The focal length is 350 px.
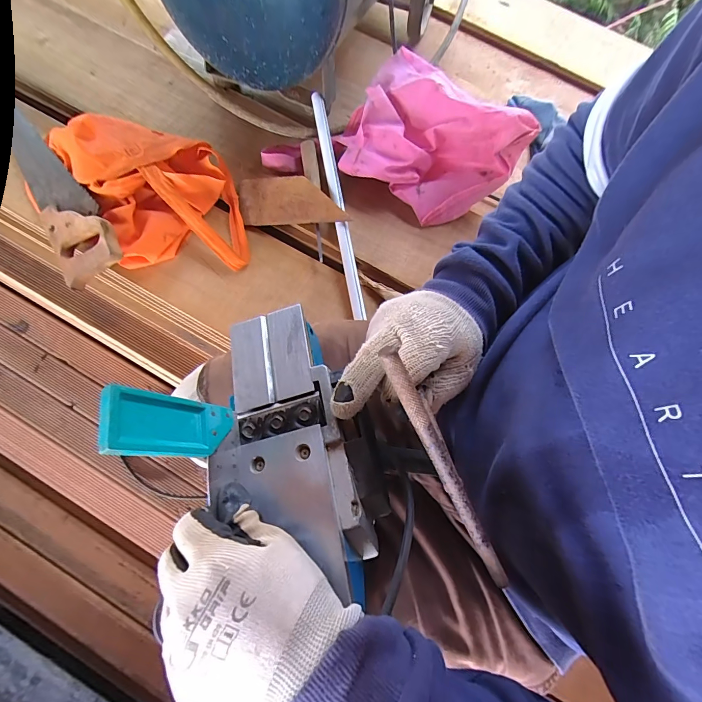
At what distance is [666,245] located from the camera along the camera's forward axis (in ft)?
0.587

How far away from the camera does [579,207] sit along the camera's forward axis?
31.8cm

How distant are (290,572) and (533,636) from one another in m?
0.249

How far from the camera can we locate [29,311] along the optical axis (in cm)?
84.1

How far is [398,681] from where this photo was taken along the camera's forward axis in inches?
7.12

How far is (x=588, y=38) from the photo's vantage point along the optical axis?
83.7 cm

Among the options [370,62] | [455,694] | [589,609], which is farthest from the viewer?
[370,62]

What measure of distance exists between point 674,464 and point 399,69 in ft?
2.311

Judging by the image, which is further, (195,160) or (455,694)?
(195,160)

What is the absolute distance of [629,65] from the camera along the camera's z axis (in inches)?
33.55

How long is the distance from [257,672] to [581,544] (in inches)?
7.85

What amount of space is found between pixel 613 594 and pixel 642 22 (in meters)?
2.851

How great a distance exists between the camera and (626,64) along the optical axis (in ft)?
2.776

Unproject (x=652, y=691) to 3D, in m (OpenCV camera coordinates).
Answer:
(0.164, 0.185, 0.193)

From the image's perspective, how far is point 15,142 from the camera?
2.042ft

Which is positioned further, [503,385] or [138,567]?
[138,567]

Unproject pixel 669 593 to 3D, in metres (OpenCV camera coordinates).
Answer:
(0.152, 0.116, 0.169)

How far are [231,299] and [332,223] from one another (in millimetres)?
205

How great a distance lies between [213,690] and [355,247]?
1.781 ft

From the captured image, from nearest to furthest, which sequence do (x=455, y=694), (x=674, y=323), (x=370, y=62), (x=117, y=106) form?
(x=674, y=323), (x=455, y=694), (x=117, y=106), (x=370, y=62)

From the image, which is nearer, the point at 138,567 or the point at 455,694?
the point at 455,694

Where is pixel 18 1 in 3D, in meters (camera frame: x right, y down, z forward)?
(-0.712, -0.747, 0.758)

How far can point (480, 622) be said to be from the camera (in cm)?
30.1
